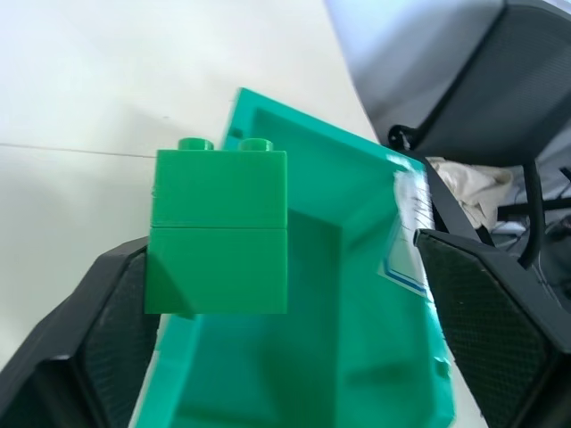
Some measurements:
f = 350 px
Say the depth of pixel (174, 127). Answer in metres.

It's 0.318 metres away.

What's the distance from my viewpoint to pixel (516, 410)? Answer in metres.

Looks like 0.062 metres.

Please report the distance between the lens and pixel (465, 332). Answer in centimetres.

Estimated at 7.7 centimetres.

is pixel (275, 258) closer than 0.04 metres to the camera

No

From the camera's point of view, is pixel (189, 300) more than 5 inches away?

No

